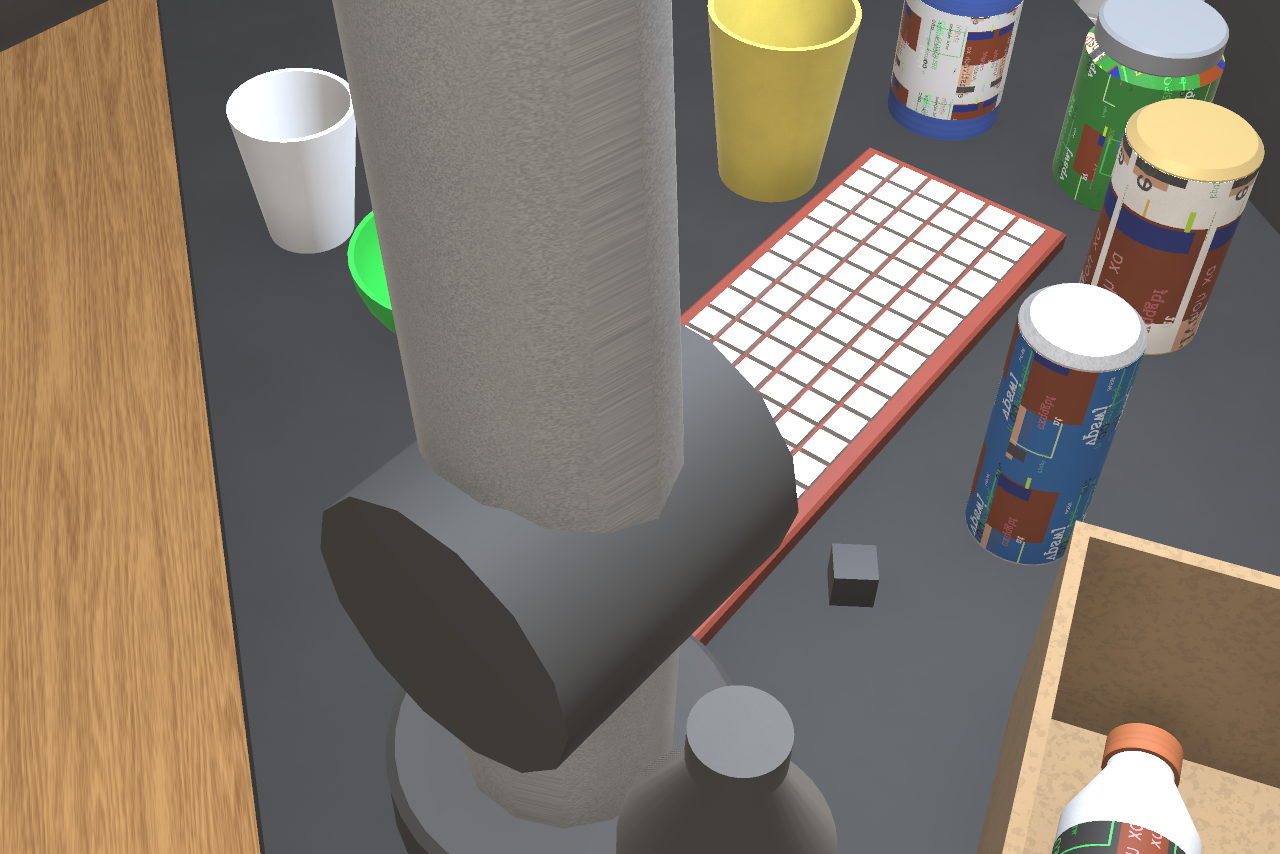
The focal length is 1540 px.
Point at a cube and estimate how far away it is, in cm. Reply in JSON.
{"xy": [852, 575], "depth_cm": 68.6}
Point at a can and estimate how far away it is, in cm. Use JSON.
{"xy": [1173, 213], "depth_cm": 74.7}
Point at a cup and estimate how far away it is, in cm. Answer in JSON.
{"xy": [777, 89], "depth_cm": 83.3}
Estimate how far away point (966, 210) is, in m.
0.872
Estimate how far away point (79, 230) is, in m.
2.331
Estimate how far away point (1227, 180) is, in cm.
73.1
